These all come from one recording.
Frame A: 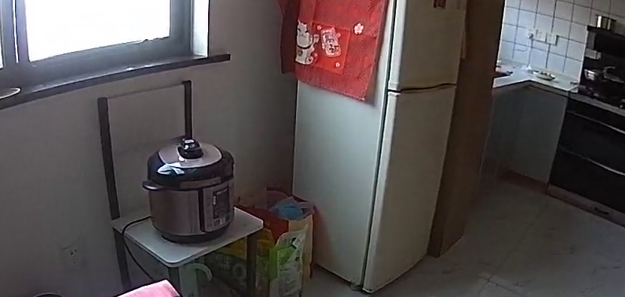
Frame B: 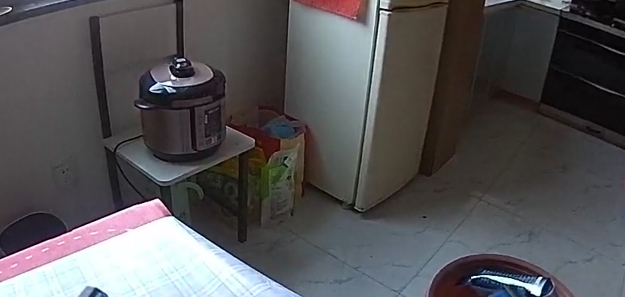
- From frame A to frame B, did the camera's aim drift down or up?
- Down
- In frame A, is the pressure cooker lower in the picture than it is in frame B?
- Yes
